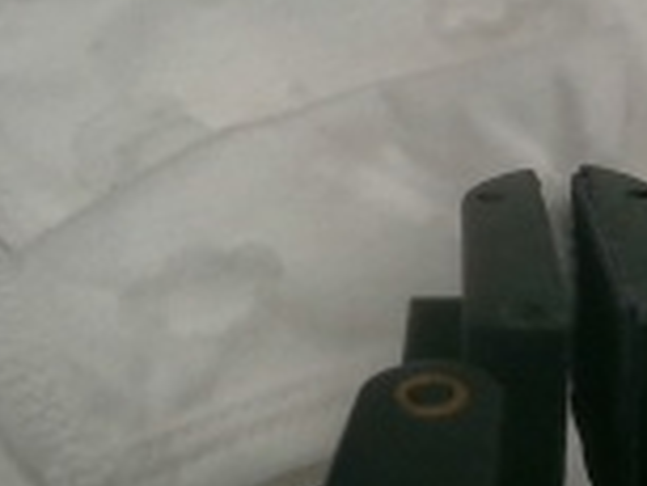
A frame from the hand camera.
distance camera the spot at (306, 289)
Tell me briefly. The spot at (306, 289) appears at a camera distance of 10.3 centimeters.
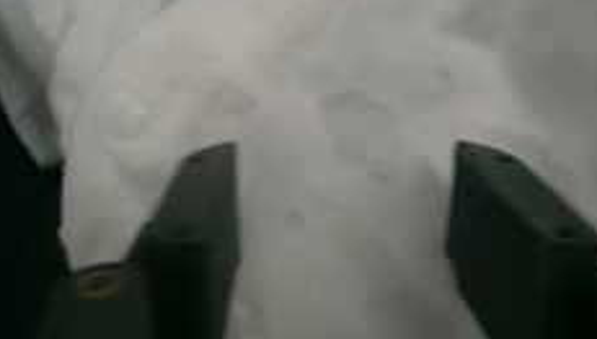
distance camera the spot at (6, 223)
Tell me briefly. The spot at (6, 223) appears at a camera distance of 20.9 centimeters.
